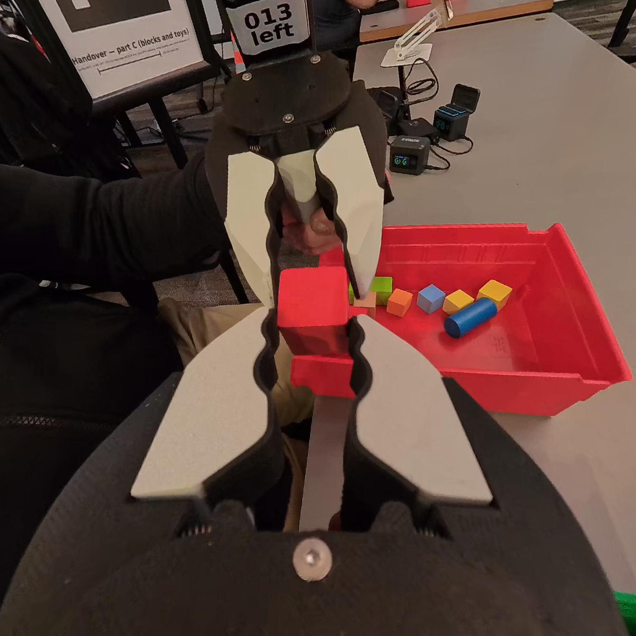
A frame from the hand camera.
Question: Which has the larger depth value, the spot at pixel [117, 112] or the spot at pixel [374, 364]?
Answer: The spot at pixel [117, 112] lies farther out.

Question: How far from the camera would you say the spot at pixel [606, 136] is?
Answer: Approximately 27.7 inches.

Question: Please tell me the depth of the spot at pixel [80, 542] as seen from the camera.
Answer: Its depth is about 2.0 inches.

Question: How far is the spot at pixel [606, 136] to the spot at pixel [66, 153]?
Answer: ~70.3 inches

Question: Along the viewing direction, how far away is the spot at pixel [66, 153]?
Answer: It's 53.1 inches away.

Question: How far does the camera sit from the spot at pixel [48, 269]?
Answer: Its depth is about 14.3 inches.

